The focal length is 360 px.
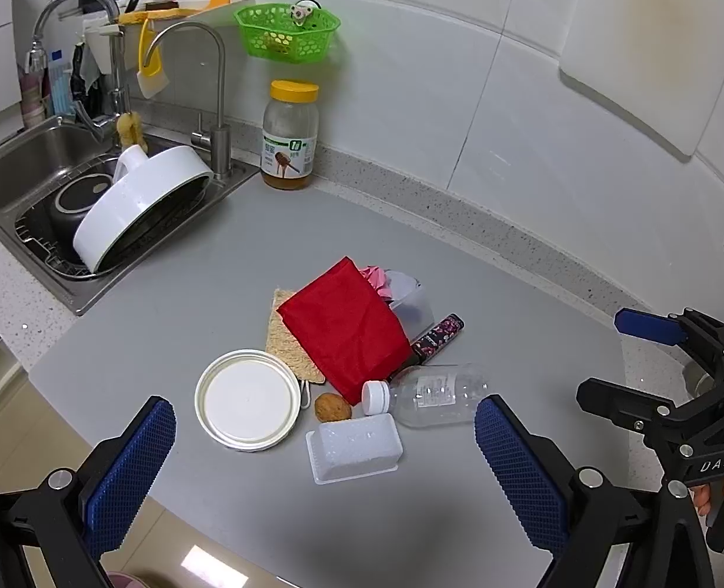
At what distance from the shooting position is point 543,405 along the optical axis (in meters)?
0.394

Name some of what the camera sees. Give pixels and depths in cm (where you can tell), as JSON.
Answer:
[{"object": "sink", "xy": [28, 168], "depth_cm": 62.1}, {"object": "red cloth bag", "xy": [349, 330], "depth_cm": 35.3}, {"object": "small clear plastic box", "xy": [354, 447]}, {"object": "honey jar", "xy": [290, 136], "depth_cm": 49.4}, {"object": "brown nut", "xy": [332, 407], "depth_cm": 32.4}, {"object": "dark patterned tube", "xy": [437, 336], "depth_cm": 40.1}]

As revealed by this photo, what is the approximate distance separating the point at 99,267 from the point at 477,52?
584 millimetres

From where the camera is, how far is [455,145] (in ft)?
1.658

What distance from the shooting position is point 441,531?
27.4 centimetres

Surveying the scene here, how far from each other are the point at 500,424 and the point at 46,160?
1.151 m

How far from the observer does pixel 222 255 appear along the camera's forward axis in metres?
0.441

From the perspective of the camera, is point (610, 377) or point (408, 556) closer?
point (408, 556)

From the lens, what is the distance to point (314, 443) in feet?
0.973

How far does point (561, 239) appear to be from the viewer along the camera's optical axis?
52.3cm

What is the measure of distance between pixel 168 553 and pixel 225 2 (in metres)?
1.321

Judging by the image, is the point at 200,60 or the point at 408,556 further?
the point at 200,60

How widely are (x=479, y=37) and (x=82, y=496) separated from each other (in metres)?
0.564

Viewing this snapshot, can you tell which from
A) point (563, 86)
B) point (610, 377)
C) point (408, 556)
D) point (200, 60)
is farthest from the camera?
point (200, 60)

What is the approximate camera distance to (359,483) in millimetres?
293

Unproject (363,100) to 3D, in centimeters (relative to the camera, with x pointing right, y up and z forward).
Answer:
(0.8, 30.3, 51.2)

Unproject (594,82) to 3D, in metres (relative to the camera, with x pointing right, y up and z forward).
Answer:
(0.317, 0.279, 0.346)

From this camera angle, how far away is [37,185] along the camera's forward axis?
66.2 centimetres
